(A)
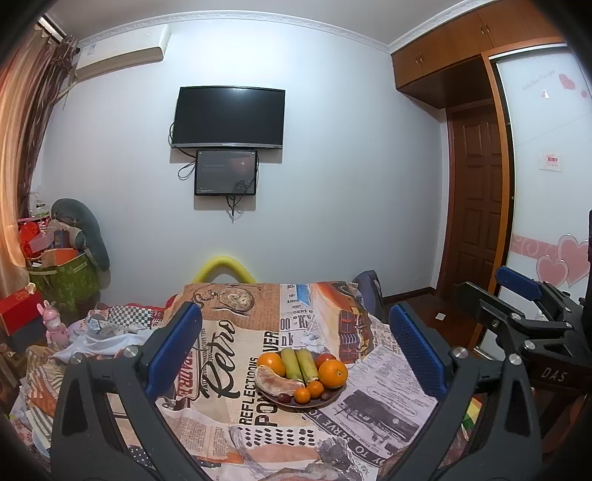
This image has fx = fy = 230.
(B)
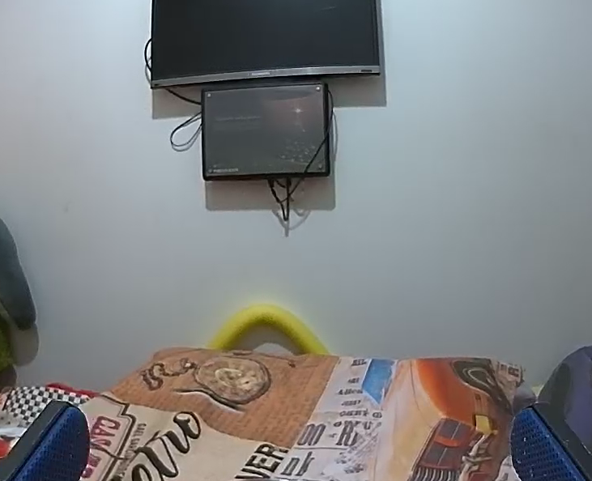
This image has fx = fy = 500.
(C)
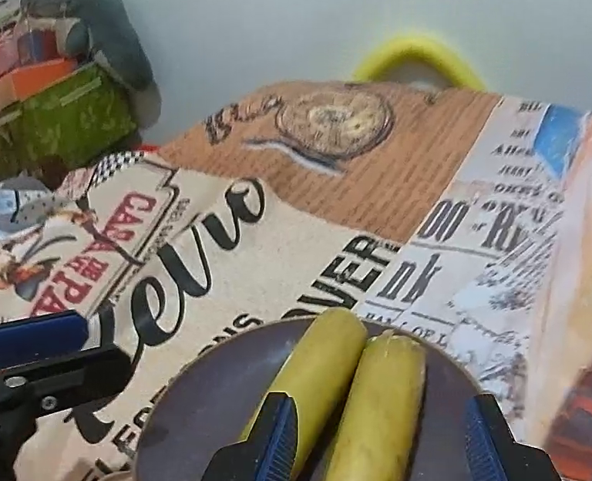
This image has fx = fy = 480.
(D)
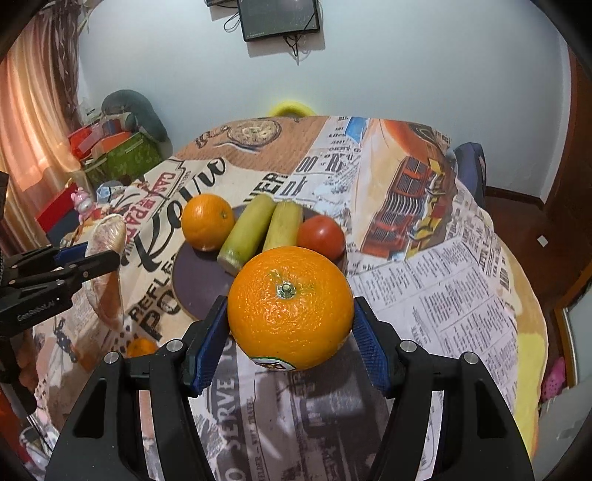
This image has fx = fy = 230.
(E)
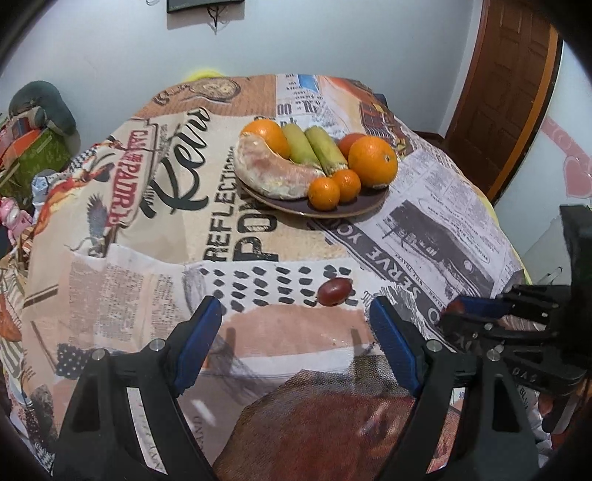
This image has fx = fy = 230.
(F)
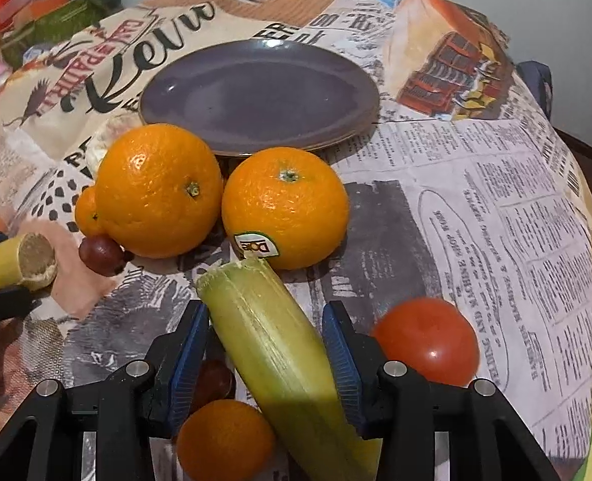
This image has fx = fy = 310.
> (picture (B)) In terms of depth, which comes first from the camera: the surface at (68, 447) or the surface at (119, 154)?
The surface at (68, 447)
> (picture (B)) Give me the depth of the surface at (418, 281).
About 156 cm
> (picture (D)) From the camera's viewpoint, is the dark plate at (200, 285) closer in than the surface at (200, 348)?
No
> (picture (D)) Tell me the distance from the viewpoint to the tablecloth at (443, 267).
About 21 cm
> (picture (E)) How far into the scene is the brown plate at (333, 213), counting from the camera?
About 22 cm
